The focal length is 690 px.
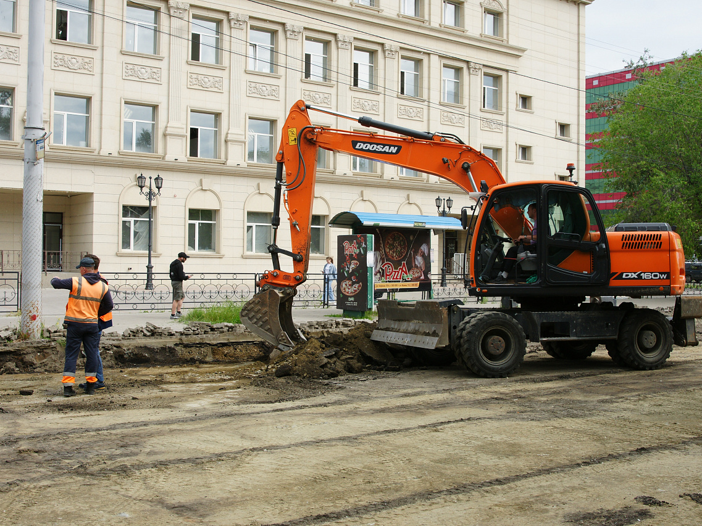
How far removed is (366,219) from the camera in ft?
70.4

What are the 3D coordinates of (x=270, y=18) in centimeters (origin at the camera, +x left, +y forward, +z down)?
(392, 3362, -1196)

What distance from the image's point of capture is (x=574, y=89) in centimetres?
4460

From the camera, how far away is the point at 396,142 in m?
11.5

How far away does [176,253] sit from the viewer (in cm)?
3172

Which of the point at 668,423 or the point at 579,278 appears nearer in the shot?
the point at 668,423

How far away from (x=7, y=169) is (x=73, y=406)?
23.6 metres

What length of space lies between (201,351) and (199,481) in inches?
310

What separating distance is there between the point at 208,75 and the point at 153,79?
2.62 metres

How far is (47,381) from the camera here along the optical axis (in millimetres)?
10037

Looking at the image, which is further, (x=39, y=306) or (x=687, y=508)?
(x=39, y=306)

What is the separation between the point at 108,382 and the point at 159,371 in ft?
4.71

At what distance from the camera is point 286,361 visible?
1038 centimetres

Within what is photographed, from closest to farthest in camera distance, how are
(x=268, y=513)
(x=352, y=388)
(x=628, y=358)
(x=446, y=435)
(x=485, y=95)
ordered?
(x=268, y=513) < (x=446, y=435) < (x=352, y=388) < (x=628, y=358) < (x=485, y=95)

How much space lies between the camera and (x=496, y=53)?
41.2 meters

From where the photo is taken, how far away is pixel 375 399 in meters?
8.58

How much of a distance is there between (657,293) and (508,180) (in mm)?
31762

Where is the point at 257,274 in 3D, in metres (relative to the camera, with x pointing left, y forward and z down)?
(3.07, 22.70, 0.39)

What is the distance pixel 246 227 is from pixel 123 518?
96.5 feet

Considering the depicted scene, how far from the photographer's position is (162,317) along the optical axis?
1856cm

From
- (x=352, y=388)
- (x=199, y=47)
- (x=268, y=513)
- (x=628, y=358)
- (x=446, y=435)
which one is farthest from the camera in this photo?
(x=199, y=47)

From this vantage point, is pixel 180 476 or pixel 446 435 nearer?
pixel 180 476

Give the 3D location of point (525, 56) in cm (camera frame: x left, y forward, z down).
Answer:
(-1077, 4263, -1279)
